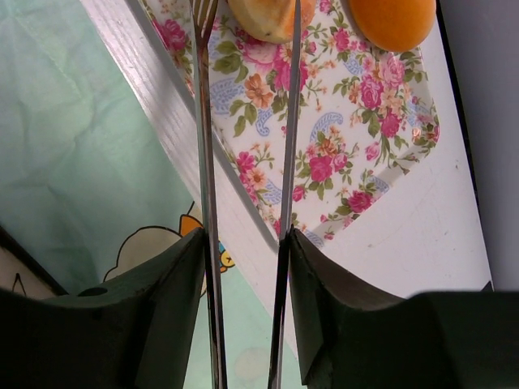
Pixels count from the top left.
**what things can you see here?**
a flowery tray, round orange items, a long metal utensil, pale green cloth, black gripper fingers

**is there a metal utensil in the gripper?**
yes, the gripper is holding long shiny metal tongs or something like them.

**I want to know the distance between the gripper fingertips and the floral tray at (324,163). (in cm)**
14.9 centimeters from the fingertips.

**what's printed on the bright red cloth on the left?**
the cloth on the left is actually pale green, and it has a cartoon bird-like figure on it.

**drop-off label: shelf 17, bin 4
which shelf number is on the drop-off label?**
shelf 17

